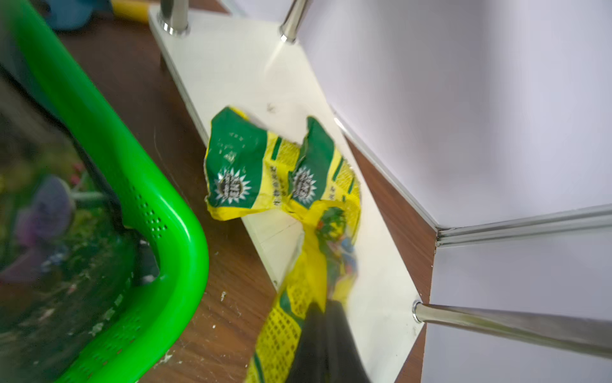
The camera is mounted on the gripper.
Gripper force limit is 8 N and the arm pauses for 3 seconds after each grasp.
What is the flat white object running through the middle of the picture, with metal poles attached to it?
A white shelf board
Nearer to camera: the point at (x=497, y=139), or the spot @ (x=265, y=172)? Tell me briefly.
Should be the spot @ (x=265, y=172).
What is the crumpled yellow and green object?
A plastic packet or wrapper
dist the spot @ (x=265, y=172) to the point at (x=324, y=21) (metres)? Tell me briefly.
The distance is about 0.277 m.
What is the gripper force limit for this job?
8 N
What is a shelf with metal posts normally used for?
It is used to hold or store things.
